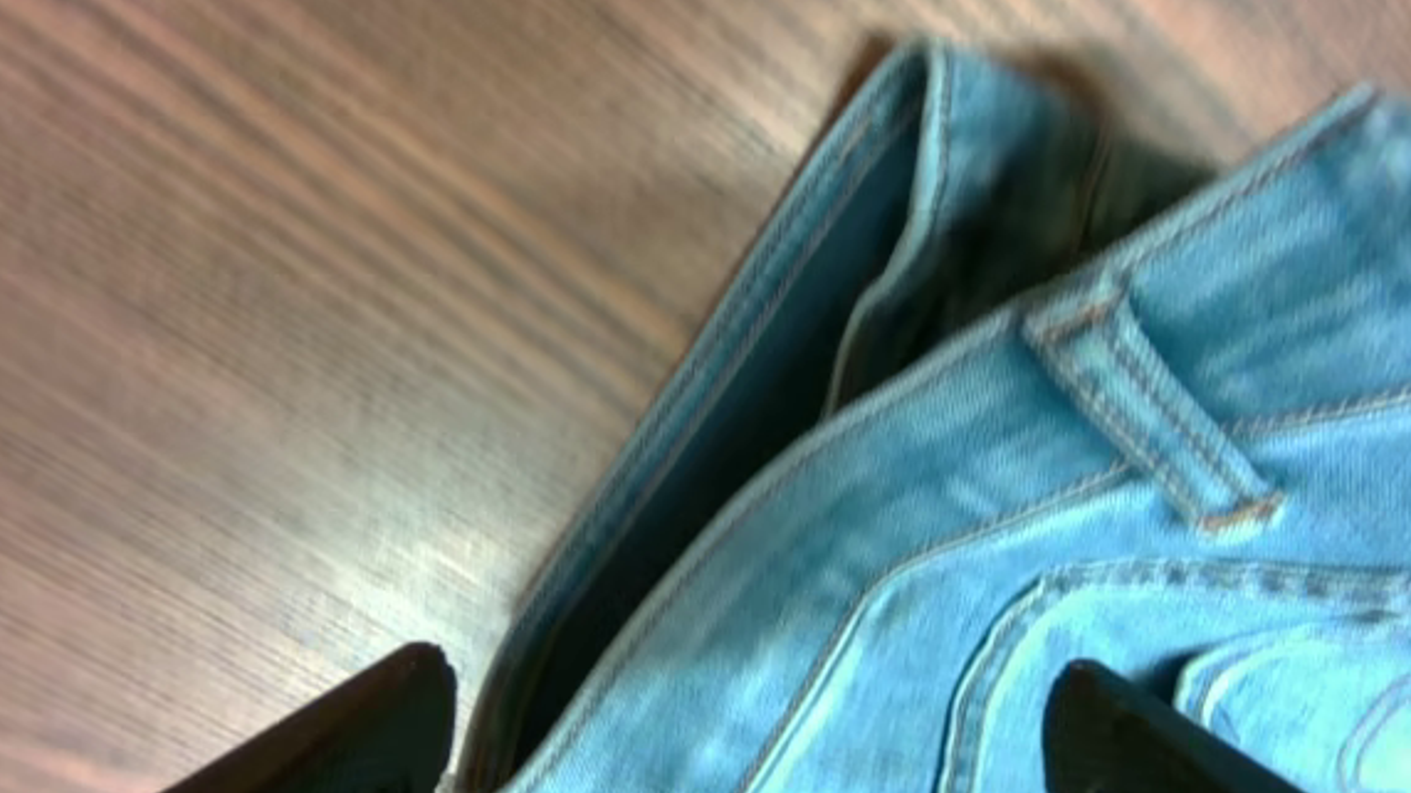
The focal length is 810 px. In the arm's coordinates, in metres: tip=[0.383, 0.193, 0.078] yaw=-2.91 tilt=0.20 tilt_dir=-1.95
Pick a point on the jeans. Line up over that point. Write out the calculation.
Jeans: pixel (1095, 406)
Where the gripper would land: (709, 452)
Offset right in the picture ≈ 0.055 m
Offset up in the picture ≈ 0.026 m
Picture right, in the arm's axes = (cos(yaw), sin(yaw)) = (cos(-2.91), sin(-2.91)) = (-0.973, -0.230)
Picture up, in the arm's axes = (-sin(yaw), cos(yaw)) = (0.230, -0.973)
Move = offset right × picture right + offset up × picture up = 0.055 × (-0.973, -0.230) + 0.026 × (0.230, -0.973) = (-0.048, -0.038) m
Target = tip + move = (0.383, 0.193) + (-0.048, -0.038) = (0.335, 0.155) m
Length of the move = √((-0.048)² + (-0.038)²) = 0.061 m
Lined up to begin with (within 0.02 m)? 0.061 ≥ 0.02, so no
